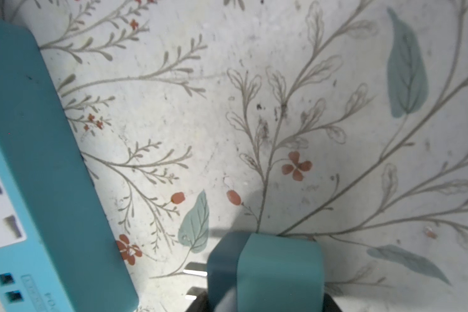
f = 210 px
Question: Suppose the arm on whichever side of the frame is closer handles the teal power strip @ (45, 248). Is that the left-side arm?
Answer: Yes

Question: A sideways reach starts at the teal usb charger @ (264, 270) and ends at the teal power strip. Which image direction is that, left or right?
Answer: Left

